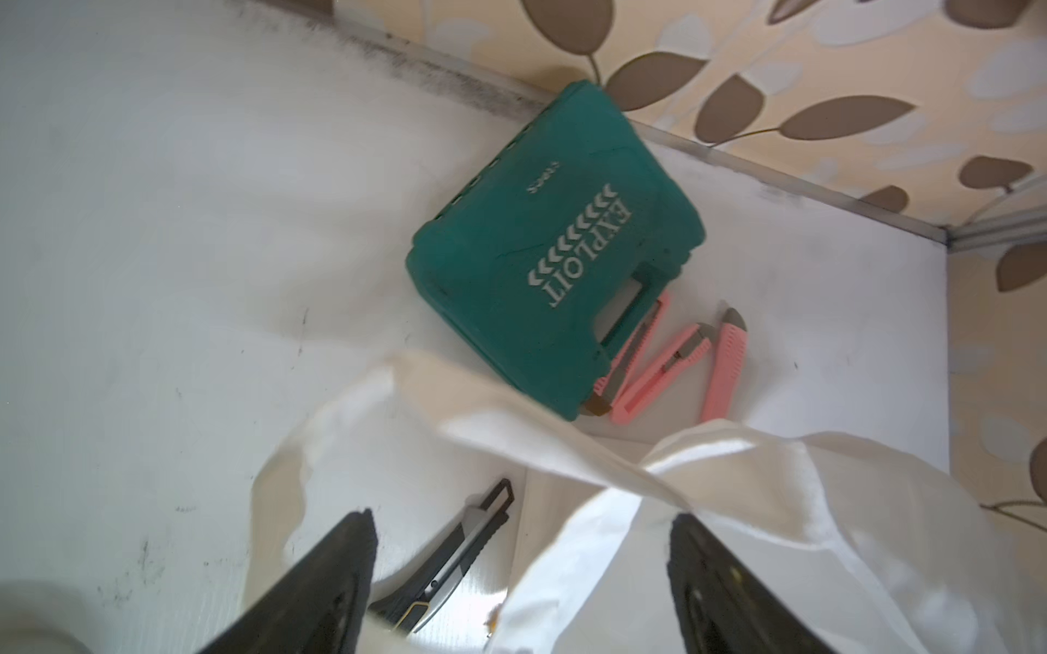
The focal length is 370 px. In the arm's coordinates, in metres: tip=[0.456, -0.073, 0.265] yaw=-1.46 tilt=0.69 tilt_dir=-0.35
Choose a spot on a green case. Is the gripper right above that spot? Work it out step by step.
Green case: pixel (572, 216)
Where the gripper would land: (427, 424)
Gap right in the picture ≈ 0.110 m
Gap up in the picture ≈ 0.169 m
Picture right, in the arm's axes = (cos(yaw), sin(yaw)) = (cos(-1.46), sin(-1.46)) = (0.111, -0.994)
Picture up, in the arm's axes = (-sin(yaw), cos(yaw)) = (0.994, 0.111)
Move = gap right × picture right + gap up × picture up = 0.110 × (0.111, -0.994) + 0.169 × (0.994, 0.111) = (0.180, -0.091) m
New position = tip + move = (0.456, -0.073) + (0.180, -0.091) = (0.636, -0.164) m
Length of the move = √(0.180² + (-0.091)²) = 0.202 m
Lined up (within 0.02 m)? 0.202 ≥ 0.02, so no
